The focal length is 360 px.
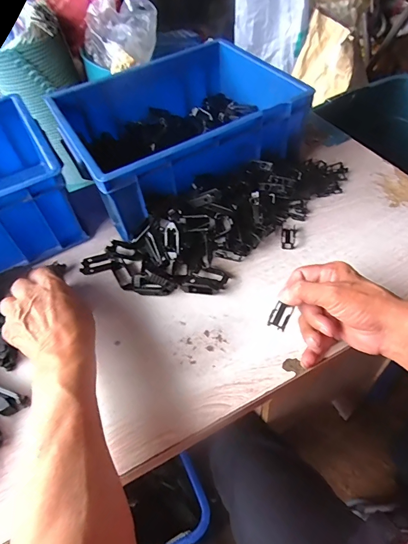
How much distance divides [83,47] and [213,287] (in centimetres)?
148.8

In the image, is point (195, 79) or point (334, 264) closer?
point (334, 264)

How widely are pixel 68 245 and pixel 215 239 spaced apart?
0.735ft

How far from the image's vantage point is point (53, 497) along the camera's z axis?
0.246 meters

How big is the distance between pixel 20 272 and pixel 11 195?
118 mm

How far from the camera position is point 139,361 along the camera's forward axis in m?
0.424

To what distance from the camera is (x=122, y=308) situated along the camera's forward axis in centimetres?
46.6

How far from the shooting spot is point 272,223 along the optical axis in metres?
0.533

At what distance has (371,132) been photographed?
0.977m

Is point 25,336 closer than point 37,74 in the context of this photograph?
Yes

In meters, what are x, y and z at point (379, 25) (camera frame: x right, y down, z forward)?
(1.023, -1.435, 2.098)

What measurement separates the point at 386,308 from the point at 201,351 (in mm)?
202

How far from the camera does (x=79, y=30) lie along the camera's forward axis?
145.8 centimetres

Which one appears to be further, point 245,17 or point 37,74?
point 245,17

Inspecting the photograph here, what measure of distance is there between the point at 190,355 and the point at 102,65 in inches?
57.57

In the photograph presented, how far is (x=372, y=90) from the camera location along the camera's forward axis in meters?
0.892

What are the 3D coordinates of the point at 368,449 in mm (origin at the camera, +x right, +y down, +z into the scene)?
(469, 506, 1029)

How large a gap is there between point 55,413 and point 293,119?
495 millimetres

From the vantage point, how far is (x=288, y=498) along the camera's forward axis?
494 millimetres

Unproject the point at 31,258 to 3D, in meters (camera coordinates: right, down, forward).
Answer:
(-0.248, -0.020, 0.519)

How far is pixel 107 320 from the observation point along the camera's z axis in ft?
1.510

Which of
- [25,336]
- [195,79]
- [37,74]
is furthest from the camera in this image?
[37,74]

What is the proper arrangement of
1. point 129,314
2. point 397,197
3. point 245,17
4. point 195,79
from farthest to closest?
point 245,17 → point 195,79 → point 397,197 → point 129,314
